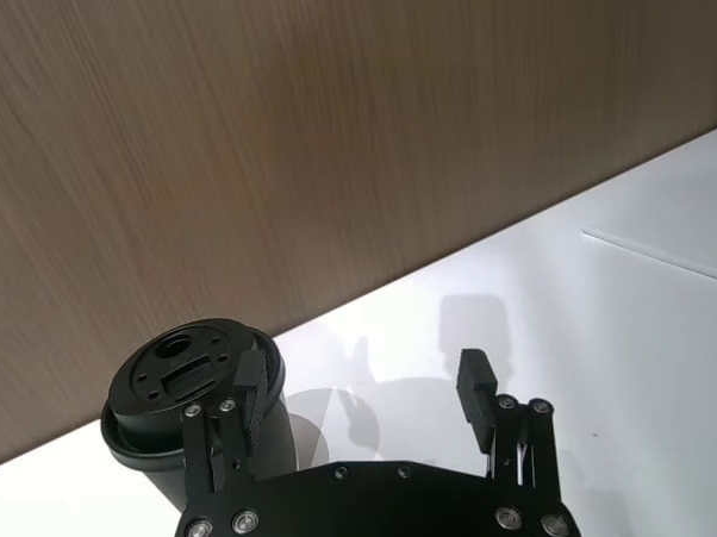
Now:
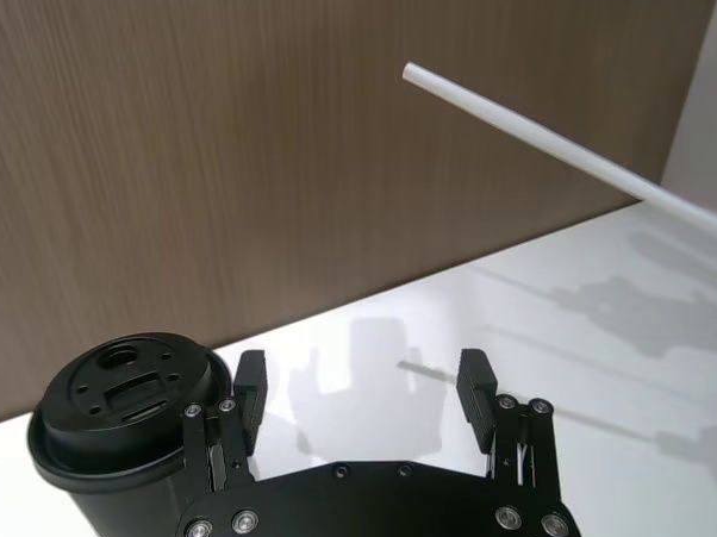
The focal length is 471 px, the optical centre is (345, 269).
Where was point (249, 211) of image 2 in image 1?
[292, 194]
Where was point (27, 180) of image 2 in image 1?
[82, 193]
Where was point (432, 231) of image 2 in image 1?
[487, 190]
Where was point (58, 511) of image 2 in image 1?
[149, 492]
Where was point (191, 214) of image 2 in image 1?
[236, 205]
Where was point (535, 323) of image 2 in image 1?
[611, 273]
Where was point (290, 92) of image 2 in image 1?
[314, 68]
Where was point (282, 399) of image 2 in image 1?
[344, 375]
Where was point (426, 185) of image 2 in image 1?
[474, 142]
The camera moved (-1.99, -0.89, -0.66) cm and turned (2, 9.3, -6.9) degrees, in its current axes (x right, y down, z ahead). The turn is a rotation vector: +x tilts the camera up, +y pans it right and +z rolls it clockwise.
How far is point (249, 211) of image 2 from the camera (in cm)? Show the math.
Same point in image 1: (292, 194)
Lens distortion: small
Without the rotation = (292, 194) rotated by (-2, -9.3, 6.9) degrees = (222, 198)
Disparity in x = 222 - 249 = -27 px
Pixels from centre = 222 - 345 = -123 px
Depth = (focal length × move right - pixels from centre × move ahead) / disparity = (471 × (-1.99) - (-123) × (-0.66)) / (-27) = (-937.29 - 81.18) / (-27) = -1018.47 / (-27) = 37.7 cm
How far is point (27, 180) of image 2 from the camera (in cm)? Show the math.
Same point in image 1: (82, 193)
Lens distortion: small
Without the rotation = (82, 193) rotated by (-2, -9.3, 6.9) degrees = (-15, 163)
Disparity in x = -15 - 27 = -42 px
Pixels from centre = -15 - 345 = -360 px
Depth = (focal length × move right - pixels from centre × move ahead) / disparity = (471 × (-1.99) - (-360) × (-0.66)) / (-42) = (-937.29 - 237.6) / (-42) = -1174.89 / (-42) = 28.0 cm
